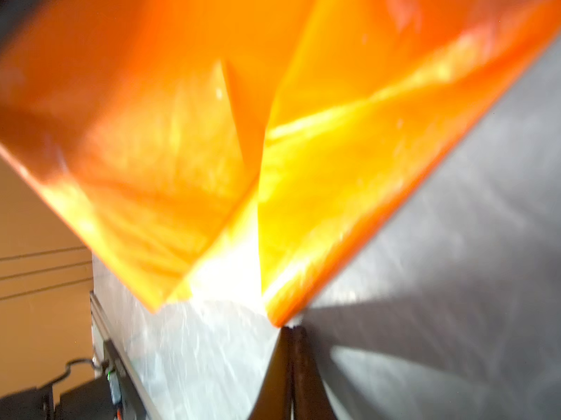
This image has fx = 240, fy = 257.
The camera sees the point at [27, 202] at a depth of 501 millimeters.
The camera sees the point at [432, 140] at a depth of 58 millimeters.
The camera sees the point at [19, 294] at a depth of 517 millimeters.
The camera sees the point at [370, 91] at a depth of 62 millimeters.
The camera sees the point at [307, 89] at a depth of 68 millimeters.
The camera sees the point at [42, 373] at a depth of 552 millimeters.
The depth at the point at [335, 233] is 79 millimeters.
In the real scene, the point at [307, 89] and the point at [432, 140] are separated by 36 millimeters, point to point.
